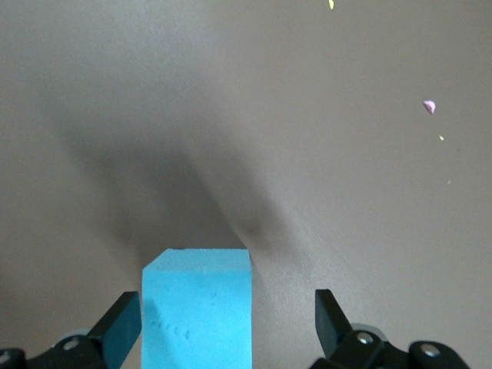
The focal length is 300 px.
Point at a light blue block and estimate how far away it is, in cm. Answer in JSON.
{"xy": [197, 290], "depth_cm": 15.1}
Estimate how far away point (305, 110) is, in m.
0.22
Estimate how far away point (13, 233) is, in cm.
20.5
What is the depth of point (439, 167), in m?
0.22
